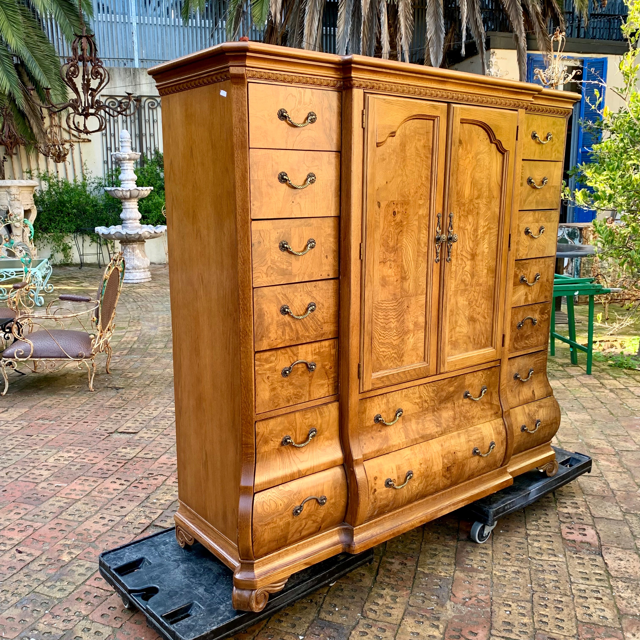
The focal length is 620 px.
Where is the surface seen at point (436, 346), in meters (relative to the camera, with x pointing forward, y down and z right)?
(2.85, 0.12, 0.54)

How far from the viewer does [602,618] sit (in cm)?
256

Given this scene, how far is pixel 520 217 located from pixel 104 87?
8670 millimetres

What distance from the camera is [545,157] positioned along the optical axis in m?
3.28

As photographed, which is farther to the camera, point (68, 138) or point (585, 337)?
point (68, 138)

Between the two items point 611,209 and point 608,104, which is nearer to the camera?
point 611,209

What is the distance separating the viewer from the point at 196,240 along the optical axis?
8.06 feet

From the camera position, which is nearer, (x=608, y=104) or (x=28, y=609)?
(x=28, y=609)

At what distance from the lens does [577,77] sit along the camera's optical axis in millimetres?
10914

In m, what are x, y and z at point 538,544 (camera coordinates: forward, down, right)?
(3.11, 1.12, 1.09)

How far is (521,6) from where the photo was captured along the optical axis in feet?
36.3

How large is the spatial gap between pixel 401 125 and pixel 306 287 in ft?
2.51

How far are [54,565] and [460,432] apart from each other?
6.63 ft

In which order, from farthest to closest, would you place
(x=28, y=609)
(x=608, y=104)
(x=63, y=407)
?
(x=608, y=104) → (x=63, y=407) → (x=28, y=609)

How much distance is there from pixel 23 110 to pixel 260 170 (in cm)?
1160

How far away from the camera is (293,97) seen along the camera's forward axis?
7.20 ft

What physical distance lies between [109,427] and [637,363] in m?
4.88

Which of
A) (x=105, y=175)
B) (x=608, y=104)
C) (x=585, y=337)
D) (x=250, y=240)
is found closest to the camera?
(x=250, y=240)

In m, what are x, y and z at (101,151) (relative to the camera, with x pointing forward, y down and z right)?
(12.62, -3.43, -4.44)

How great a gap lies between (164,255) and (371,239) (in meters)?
11.3

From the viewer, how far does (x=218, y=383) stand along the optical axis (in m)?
2.44

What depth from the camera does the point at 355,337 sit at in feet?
8.16

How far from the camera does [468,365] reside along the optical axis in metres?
3.01
